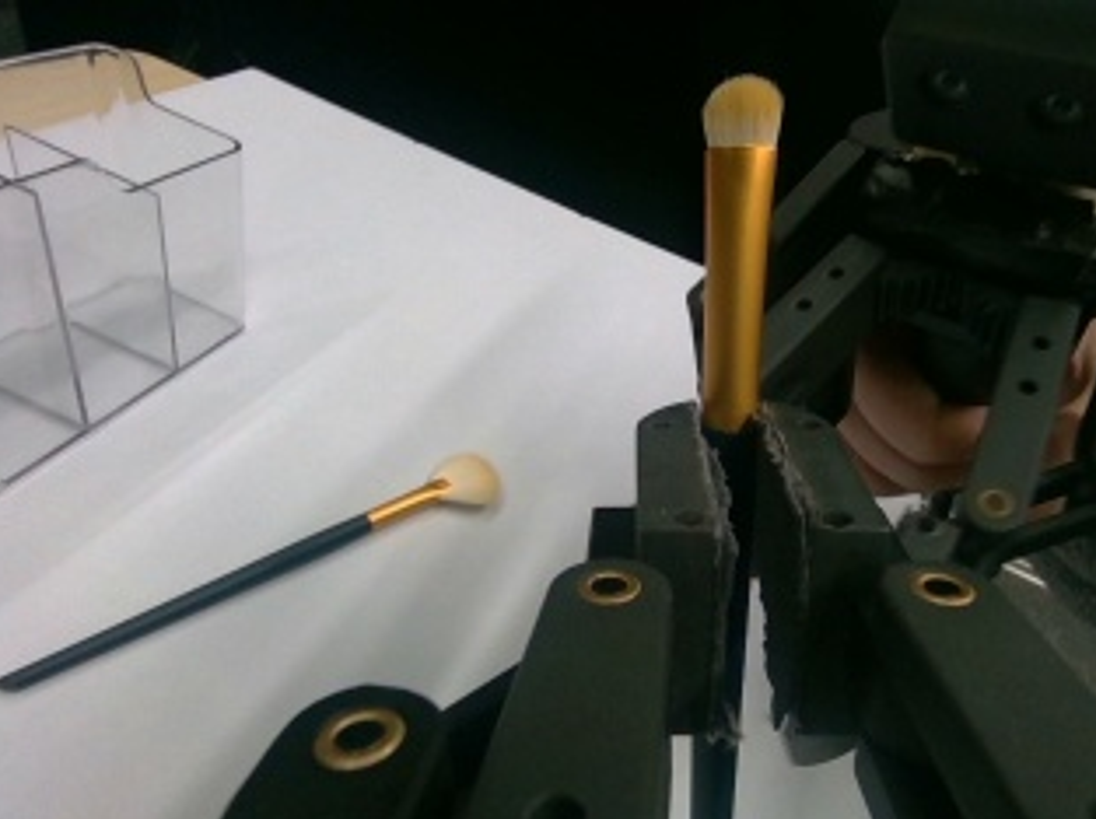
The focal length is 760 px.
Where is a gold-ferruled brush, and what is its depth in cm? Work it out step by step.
Position in the image: (740, 110)
Opposite edges: (739, 428), (744, 75)
Span in the image = sqrt((744 - 739)**2 + (428 - 75)**2) = 353 px
Real span ~ 3.9 cm
Distance from the camera = focal length * real span / span in the image = 760 * 3.9 / 353 = 8.4 cm
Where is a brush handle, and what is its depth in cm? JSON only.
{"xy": [344, 533], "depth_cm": 27.1}
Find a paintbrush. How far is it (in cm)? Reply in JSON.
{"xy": [463, 481], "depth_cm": 30.5}
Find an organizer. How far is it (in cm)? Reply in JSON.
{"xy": [82, 204], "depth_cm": 22.8}
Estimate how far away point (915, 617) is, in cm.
6.4
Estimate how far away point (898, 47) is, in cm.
14.2
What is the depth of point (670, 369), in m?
0.412
